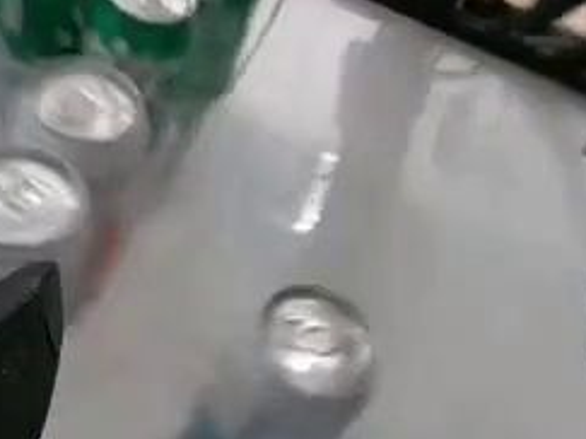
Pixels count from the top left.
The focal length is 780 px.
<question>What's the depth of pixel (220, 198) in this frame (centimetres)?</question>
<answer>53.1 cm</answer>
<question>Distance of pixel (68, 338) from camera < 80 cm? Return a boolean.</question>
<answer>true</answer>
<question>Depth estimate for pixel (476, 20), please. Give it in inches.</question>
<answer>29.1 in</answer>
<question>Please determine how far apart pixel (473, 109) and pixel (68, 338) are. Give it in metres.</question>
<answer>0.406 m</answer>
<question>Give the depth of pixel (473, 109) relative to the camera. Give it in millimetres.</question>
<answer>680 mm</answer>
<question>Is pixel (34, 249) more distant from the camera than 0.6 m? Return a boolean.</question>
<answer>false</answer>
